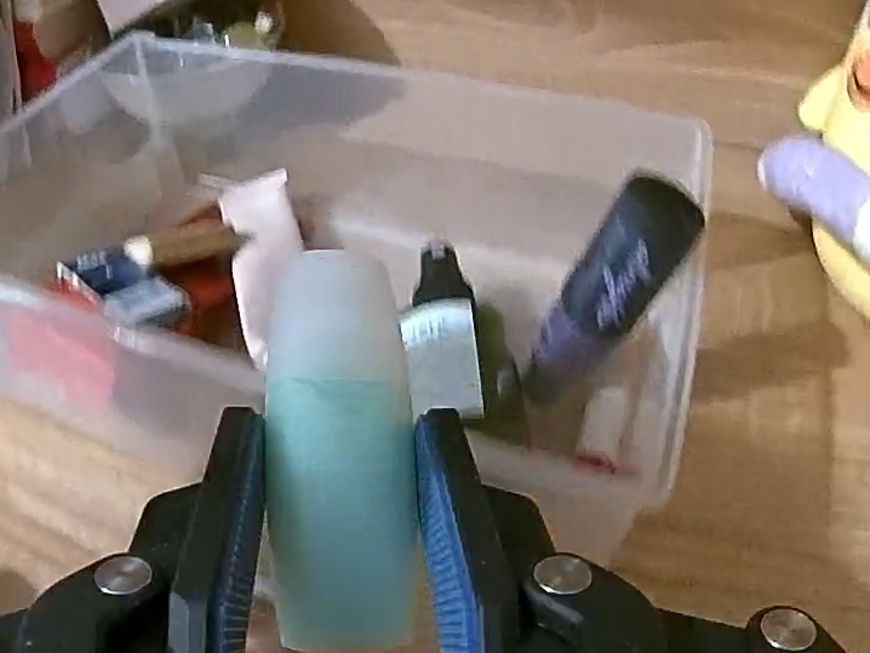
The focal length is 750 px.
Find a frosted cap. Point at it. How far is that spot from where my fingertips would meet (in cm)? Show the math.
Where the fingertips would meet: at (338, 455), depth ≈ 12.9 cm
Frosted cap: at (333, 318), depth ≈ 13.0 cm
Ahead = object depth − fingertip depth = 13.0 − 12.9 = 0.1 cm
Right of the fingertips ≈ -0.1 cm
Down from the fingertips ≈ -2.5 cm
Distance = √(ahead² + right² + down²) = √(0.1² + (-0.1)² + (-2.5)²) = 2.5 cm
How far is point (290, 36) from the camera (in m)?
0.434
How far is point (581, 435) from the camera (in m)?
0.223
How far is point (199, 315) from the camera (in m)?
0.270
